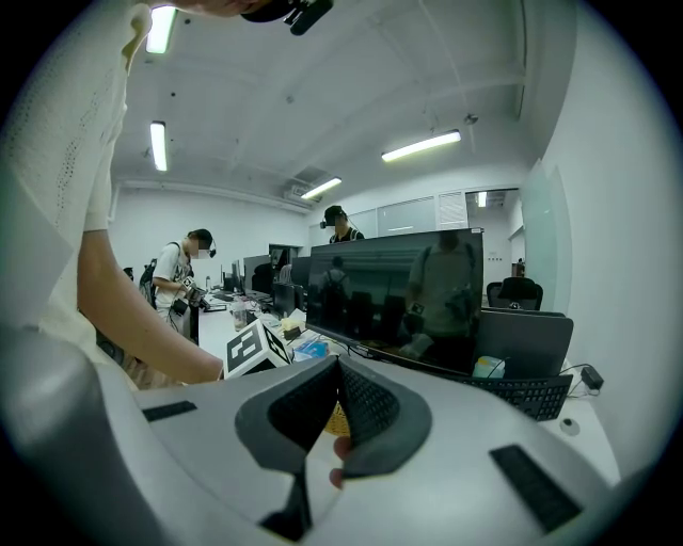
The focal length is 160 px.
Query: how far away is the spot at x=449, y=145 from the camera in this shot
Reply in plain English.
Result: About 6.7 ft from the camera.
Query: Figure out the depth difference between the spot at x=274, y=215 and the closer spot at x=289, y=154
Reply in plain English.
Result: Just about 3.8 ft.
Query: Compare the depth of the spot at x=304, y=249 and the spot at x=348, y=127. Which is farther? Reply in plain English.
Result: The spot at x=304, y=249 is deeper.
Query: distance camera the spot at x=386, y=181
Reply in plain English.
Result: Its depth is about 9.4 ft.
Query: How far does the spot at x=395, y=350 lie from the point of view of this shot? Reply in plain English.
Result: That's 1.4 ft.
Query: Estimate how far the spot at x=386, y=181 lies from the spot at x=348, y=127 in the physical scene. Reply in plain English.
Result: Straight line: 4.1 ft.
